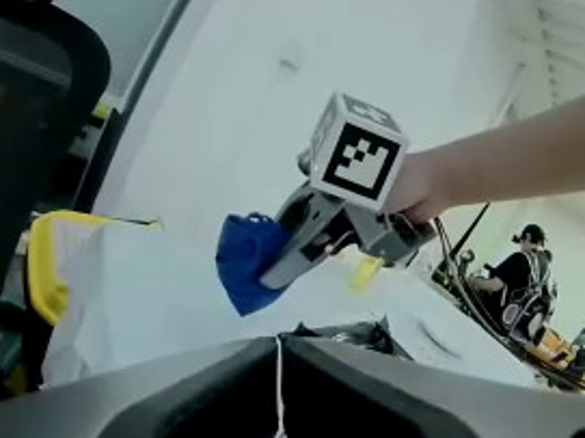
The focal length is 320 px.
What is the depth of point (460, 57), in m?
1.692
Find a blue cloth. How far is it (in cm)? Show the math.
Location: (249, 240)
Endpoints: (243, 316), (256, 215)
Span in the image = sqrt((256 - 243)^2 + (316 - 215)^2) = 102 px
Actual span ≈ 11.0 cm
Depth = focal length * actual span / span in the image = 320 * 11.0 / 102 = 34.5 cm
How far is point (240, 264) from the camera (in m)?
0.325
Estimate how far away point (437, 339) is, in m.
0.698
